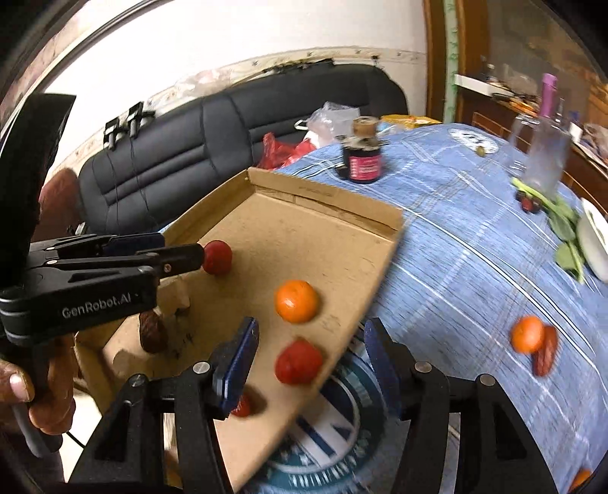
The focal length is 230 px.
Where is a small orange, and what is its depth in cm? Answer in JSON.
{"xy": [296, 299], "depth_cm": 16.6}
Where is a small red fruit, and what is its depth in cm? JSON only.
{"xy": [243, 409], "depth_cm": 12.6}
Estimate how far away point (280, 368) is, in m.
0.139
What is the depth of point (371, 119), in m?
0.247
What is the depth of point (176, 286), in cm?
17.5
